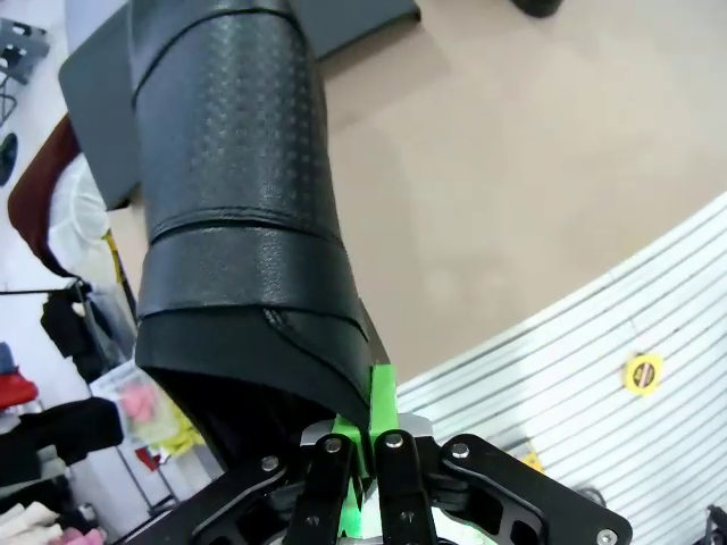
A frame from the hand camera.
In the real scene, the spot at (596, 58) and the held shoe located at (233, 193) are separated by 49.1 centimetres, point to point.
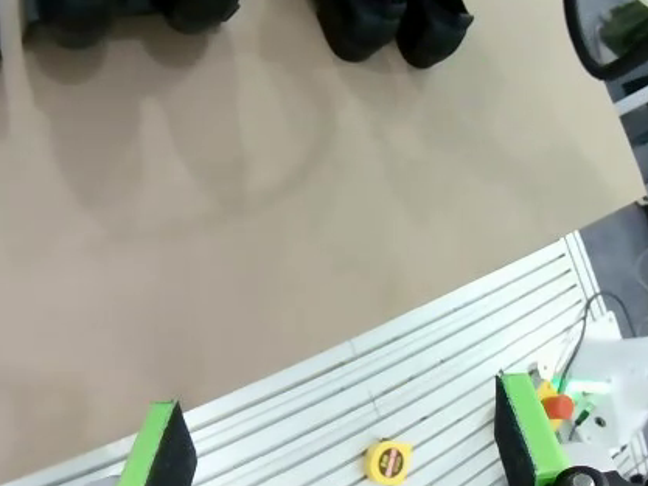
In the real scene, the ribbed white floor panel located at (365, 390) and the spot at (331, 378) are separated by 5.3 centimetres, point to point.
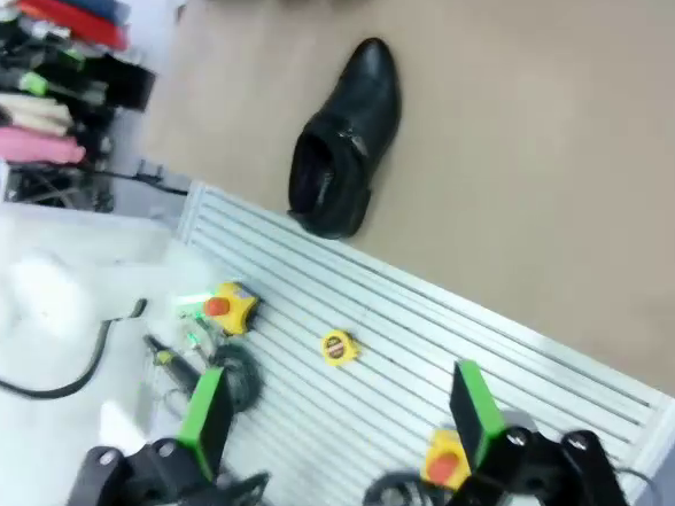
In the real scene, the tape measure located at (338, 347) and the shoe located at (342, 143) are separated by 36.4 centimetres, point to point.
